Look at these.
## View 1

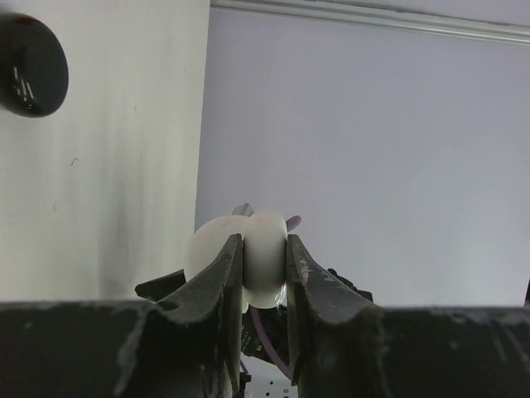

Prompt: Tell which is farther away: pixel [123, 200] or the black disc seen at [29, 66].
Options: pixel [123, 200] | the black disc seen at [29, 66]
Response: pixel [123, 200]

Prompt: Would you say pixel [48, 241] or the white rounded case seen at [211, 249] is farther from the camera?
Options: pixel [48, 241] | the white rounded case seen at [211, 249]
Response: pixel [48, 241]

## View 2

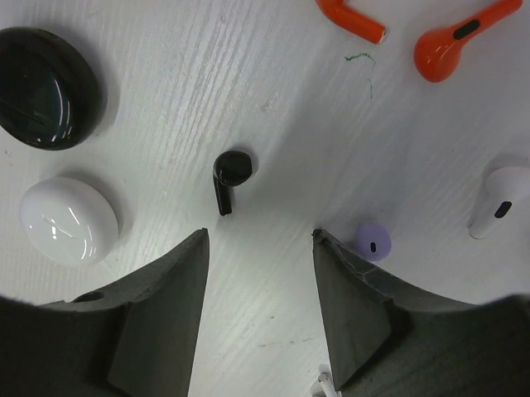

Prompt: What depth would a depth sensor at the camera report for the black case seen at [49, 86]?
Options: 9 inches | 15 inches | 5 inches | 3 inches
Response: 5 inches

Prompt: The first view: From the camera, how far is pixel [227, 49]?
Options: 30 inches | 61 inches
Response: 30 inches

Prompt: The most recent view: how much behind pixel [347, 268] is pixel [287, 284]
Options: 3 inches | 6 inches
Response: 3 inches

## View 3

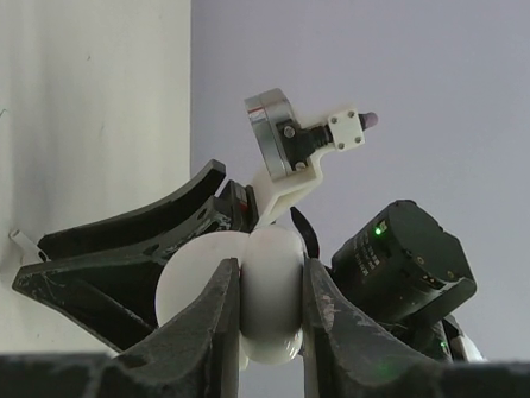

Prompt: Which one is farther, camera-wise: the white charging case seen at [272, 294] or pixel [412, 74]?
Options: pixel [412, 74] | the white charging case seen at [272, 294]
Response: pixel [412, 74]

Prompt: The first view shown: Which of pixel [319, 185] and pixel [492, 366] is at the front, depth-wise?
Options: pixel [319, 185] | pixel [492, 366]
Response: pixel [492, 366]

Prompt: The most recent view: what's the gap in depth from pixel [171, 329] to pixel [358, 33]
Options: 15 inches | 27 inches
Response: 27 inches

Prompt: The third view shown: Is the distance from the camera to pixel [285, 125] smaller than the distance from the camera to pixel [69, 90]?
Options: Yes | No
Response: Yes

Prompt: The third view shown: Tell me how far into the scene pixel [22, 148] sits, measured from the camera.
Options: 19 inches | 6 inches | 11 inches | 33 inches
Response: 11 inches

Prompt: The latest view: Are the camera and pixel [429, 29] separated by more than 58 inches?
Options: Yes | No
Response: No

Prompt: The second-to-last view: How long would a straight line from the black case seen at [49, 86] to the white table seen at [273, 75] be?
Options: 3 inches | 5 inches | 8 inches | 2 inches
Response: 3 inches

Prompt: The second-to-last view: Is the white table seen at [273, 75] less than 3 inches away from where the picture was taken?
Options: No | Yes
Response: No

